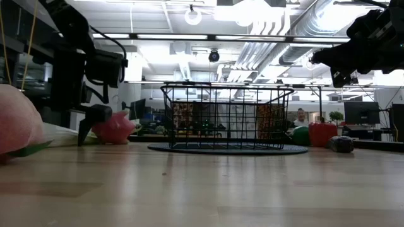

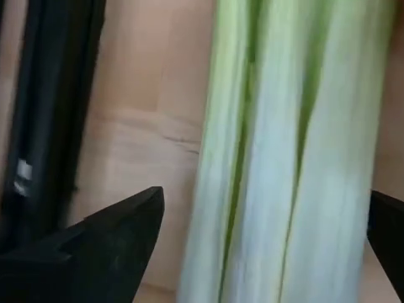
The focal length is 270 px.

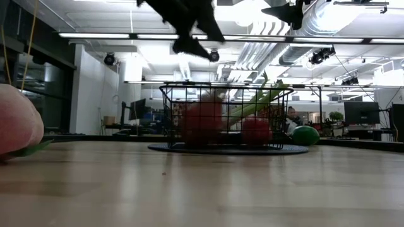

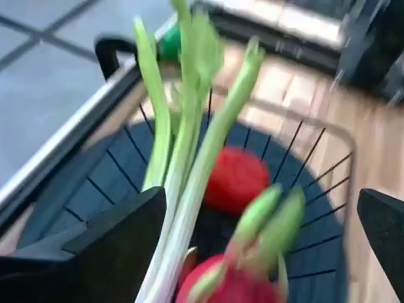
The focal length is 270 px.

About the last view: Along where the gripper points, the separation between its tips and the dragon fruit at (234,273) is 0.08 metres.
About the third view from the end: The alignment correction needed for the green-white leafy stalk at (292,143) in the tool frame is 0.00 metres to the right and 0.03 metres up.
